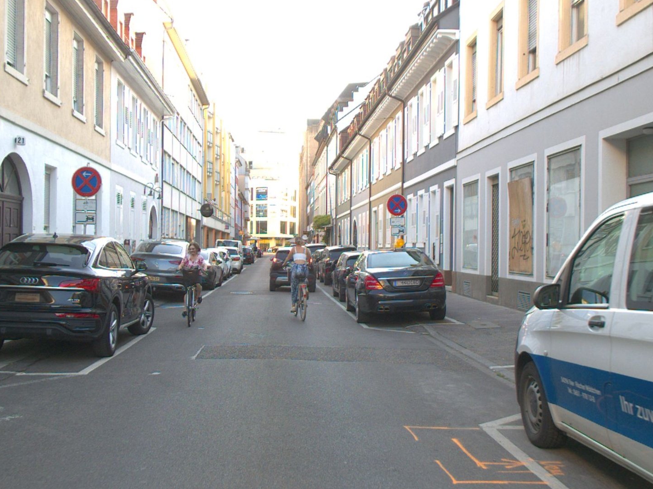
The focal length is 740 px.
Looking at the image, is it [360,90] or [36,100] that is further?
[360,90]

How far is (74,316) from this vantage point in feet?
30.8

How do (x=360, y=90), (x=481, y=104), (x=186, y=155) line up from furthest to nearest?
(x=360, y=90) > (x=186, y=155) > (x=481, y=104)

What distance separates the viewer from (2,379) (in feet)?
27.4

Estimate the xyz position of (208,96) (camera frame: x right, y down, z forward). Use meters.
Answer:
(-10.32, -12.35, 63.81)

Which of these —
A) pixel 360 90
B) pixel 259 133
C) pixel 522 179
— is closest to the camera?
pixel 522 179

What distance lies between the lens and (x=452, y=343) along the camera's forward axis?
1244 centimetres

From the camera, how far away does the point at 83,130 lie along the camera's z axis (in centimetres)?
2208

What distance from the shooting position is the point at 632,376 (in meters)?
4.28

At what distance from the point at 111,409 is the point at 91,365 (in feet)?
8.89

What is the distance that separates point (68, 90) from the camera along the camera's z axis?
20.5 m

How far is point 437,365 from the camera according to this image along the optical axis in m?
10.0

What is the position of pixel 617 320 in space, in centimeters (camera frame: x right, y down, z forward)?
(175, 43, 450)

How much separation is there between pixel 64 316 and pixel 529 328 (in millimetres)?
5983

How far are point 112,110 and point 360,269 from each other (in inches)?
548

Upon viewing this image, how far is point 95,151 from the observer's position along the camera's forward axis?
23679mm

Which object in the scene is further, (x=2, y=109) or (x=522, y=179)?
(x=522, y=179)

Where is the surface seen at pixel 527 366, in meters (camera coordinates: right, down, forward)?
(1.69, 0.98, 6.30)

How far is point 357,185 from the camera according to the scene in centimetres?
4990

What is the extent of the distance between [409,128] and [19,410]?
2646 centimetres

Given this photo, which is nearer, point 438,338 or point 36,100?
point 438,338

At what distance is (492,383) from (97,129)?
18.6 m

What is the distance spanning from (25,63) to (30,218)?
3506 mm
